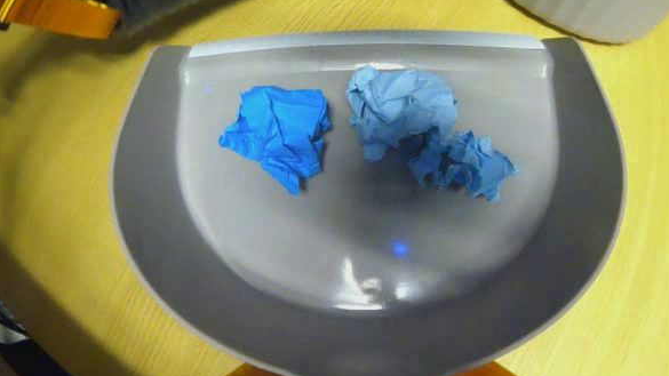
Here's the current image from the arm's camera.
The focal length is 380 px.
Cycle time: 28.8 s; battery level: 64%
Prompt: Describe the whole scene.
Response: A grey scoop-shaped tray with a rounded edge fills most of the view, with crumpled pieces of blue paper lying inside it. The paper on the left is a brighter blue than the paper on the right. Around the tray is a yellowish wood-grain surface, with an orange and dark object at the top left and part of a whitish object at the top right.

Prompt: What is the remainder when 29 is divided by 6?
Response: 5

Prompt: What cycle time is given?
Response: 28.8 s

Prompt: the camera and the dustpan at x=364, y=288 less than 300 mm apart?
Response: yes

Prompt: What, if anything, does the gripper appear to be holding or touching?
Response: The grey dustpan-like tray

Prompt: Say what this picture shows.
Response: A grey, dustpan-like tray with crumpled blue paper in it is seen above a yellowish wooden surface.

